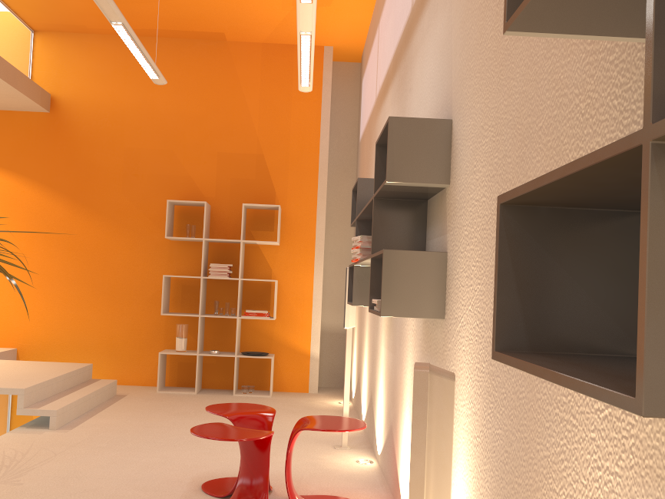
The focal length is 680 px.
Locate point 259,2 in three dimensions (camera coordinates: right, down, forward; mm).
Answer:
(-702, -2357, 6537)

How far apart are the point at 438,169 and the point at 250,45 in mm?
5442

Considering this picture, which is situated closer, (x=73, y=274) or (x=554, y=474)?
(x=554, y=474)

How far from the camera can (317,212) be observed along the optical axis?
296 inches

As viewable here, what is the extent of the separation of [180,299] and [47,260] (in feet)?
4.95

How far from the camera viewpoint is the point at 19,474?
387cm

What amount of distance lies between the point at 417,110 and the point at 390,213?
747 mm

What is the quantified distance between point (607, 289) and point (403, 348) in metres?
2.64

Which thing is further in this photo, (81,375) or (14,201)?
(14,201)

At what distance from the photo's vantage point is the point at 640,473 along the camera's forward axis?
3.63 feet

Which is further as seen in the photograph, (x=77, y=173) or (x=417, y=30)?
(x=77, y=173)

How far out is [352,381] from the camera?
7.01 metres

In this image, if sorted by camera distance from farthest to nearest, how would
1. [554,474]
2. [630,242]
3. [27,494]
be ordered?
[27,494]
[554,474]
[630,242]

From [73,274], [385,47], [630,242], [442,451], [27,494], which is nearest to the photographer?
[630,242]

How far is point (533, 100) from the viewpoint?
174 centimetres

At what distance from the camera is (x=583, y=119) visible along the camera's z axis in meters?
1.42

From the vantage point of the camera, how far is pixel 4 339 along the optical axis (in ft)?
24.0

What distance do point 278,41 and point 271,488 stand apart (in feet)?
17.1

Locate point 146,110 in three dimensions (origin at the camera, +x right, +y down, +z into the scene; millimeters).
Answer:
(-2057, -1530, 7508)

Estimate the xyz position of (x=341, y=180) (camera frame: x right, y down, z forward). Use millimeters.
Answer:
(103, -811, 8068)

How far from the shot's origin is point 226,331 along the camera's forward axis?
24.3 feet

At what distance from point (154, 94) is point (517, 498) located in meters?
6.72

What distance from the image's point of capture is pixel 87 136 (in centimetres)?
747
